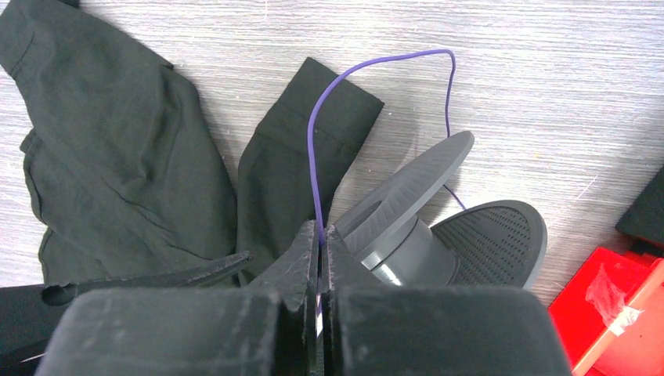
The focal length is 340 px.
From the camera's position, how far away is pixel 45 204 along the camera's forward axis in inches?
14.58

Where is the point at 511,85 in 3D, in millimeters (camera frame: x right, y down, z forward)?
(168, -97, 306)

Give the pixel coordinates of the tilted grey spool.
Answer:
(415, 192)

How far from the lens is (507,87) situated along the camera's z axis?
1.007 feet

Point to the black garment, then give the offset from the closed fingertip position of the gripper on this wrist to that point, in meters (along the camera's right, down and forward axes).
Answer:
(117, 157), offset (-0.214, -0.054, 0.198)

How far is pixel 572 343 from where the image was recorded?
271mm

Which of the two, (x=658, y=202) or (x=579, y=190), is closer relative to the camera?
(x=658, y=202)

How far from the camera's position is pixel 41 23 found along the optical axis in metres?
0.334

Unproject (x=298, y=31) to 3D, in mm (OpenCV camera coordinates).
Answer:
(-28, -156, 328)

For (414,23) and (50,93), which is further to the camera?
(50,93)

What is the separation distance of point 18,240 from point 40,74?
206 mm

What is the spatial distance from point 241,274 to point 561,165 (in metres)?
0.316

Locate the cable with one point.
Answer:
(310, 141)

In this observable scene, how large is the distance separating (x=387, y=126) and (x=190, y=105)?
19.5 centimetres

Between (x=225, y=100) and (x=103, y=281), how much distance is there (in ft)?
0.851

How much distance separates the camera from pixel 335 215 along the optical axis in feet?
1.129

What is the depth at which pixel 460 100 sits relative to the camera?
31.4 centimetres

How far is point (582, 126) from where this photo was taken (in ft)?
0.990

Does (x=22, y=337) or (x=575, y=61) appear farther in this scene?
(x=575, y=61)

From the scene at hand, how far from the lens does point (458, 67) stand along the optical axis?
12.25 inches
